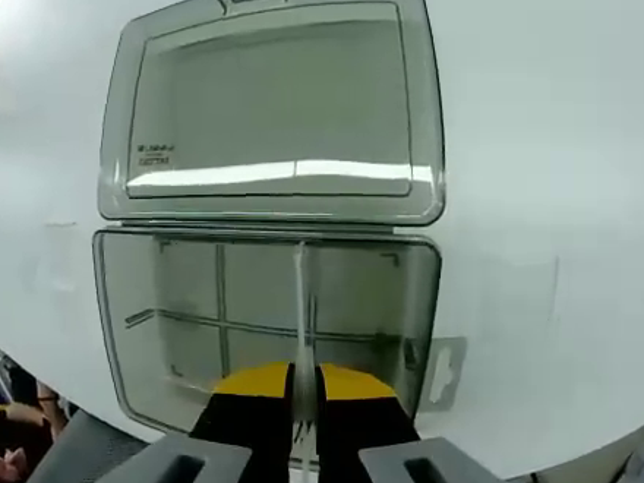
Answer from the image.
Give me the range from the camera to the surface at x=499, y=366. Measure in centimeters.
Roughly 15.2cm

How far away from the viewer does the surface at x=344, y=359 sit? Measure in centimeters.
Roughly 16.3cm

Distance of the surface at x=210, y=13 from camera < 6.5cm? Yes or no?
No

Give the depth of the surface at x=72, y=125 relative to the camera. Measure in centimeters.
Roughly 17.8cm

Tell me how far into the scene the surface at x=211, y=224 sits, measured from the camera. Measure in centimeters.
Roughly 12.6cm

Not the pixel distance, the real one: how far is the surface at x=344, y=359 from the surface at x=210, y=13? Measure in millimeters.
Roughly 201mm

